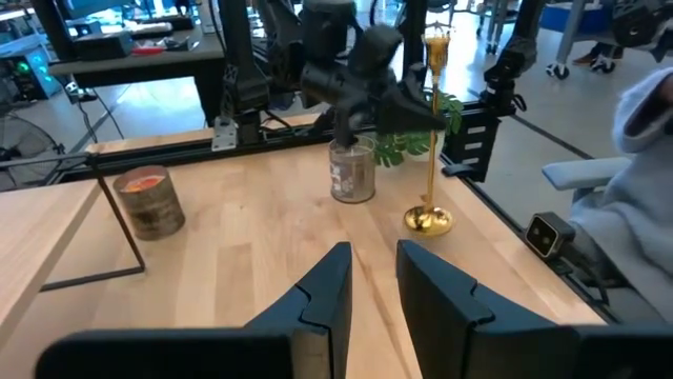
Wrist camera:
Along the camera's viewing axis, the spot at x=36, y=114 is 327.8 centimeters out.
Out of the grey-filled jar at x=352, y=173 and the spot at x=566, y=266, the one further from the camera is the grey-filled jar at x=352, y=173.
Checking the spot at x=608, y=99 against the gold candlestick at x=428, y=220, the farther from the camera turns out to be the spot at x=608, y=99.
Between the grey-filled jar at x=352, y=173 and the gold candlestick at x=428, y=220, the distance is 13.7 centimeters.
